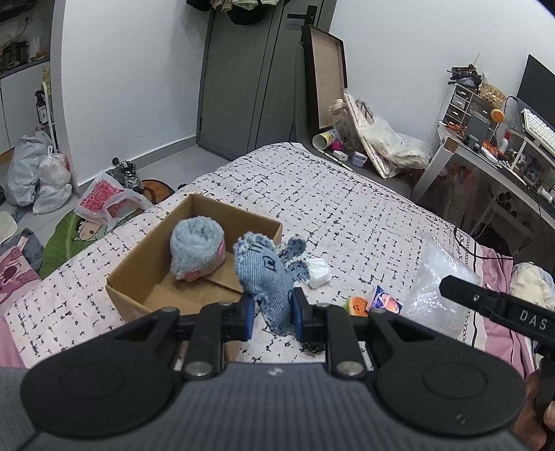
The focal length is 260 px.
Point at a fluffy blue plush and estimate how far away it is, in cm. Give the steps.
Pixel: (195, 240)
Endpoints: (170, 248), (219, 248)
Span in pixels = 219 - 170 = 49 px
Physical span: about 6.8 cm
Depth = focal length * physical span / span in pixels = 260 * 6.8 / 49 = 36.1 cm
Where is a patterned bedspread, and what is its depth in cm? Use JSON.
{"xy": [370, 233], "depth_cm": 53.7}
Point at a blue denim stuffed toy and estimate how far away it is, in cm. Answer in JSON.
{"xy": [266, 273], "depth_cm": 13.4}
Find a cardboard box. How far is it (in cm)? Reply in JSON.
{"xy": [141, 285], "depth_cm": 31.1}
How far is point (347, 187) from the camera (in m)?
0.662
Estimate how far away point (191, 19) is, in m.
1.055
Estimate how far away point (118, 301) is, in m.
0.242
